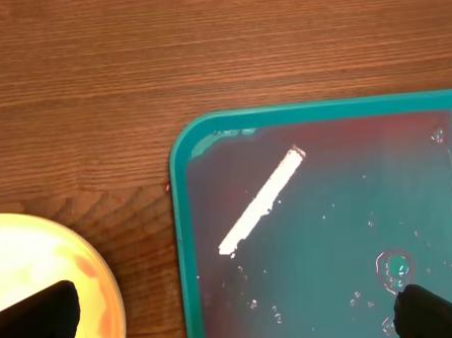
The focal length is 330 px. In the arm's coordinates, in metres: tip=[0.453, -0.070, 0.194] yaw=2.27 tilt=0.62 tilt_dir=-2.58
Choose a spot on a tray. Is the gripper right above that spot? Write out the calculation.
Tray: pixel (178, 173)
Where the gripper would land: (215, 257)
Offset right in the image ≈ -0.033 m
Offset up in the image ≈ 0.072 m
Image right, in the arm's axes = (cos(yaw), sin(yaw)) = (cos(2.27), sin(2.27)) = (-0.644, 0.765)
Image up, in the arm's axes = (-sin(yaw), cos(yaw)) = (-0.765, -0.644)
Move = offset right * image right + offset up * image up = -0.033 * (-0.644, 0.765) + 0.072 * (-0.765, -0.644) = (-0.034, -0.072) m
Target = tip + move = (0.453, -0.070) + (-0.034, -0.072) = (0.419, -0.142) m
Length of the move = sqrt((-0.034)^2 + (-0.072)^2) = 0.080 m
Lined up (within 0.02 m)? 0.080 >= 0.02, so no
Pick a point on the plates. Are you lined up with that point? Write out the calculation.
Plates: pixel (4, 273)
Where the gripper would land: (215, 257)
Offset right in the image ≈ -0.172 m
Offset up in the image ≈ -0.013 m
Image right, in the arm's axes = (cos(yaw), sin(yaw)) = (cos(2.27), sin(2.27)) = (-0.644, 0.765)
Image up, in the arm's axes = (-sin(yaw), cos(yaw)) = (-0.765, -0.644)
Move = offset right * image right + offset up * image up = -0.172 * (-0.644, 0.765) + (-0.013) * (-0.765, -0.644) = (0.121, -0.123) m
Target = tip + move = (0.453, -0.070) + (0.121, -0.123) = (0.574, -0.193) m
Length of the move = sqrt(0.121^2 + (-0.123)^2) = 0.173 m
Lined up (within 0.02 m)? 0.173 >= 0.02, so no
